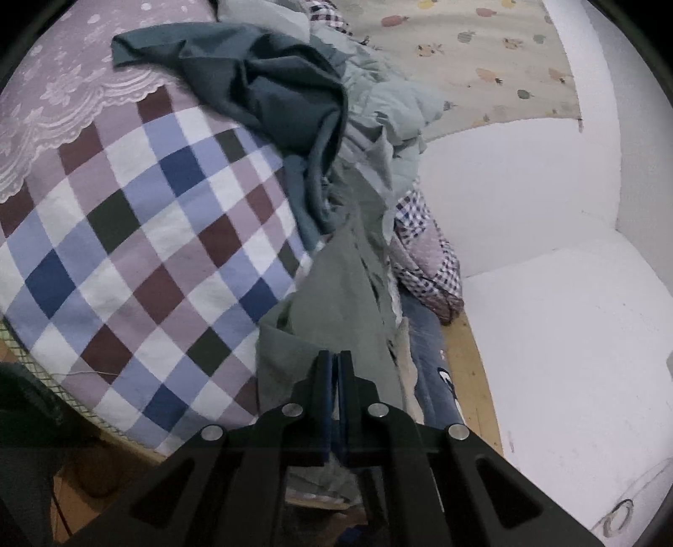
(1) Distance of the surface at (373, 133) from the lens (inches)? Roughly is fine.
Solution: around 21 in
(2) Which sits in front relative to the camera, the surface at (308, 85) or the surface at (203, 191)?
Solution: the surface at (203, 191)
(3) So how far away from us is the surface at (525, 149) in this picture (inches)? Roughly is fine.
Solution: around 43 in
(4) What is the distance between the camera and the surface at (323, 415) (inches)? Roughly is fine.
Solution: around 3 in
(5) Give the depth of the surface at (296, 180) relative to the camera. Use inches. Roughly is fine.
Solution: around 8 in
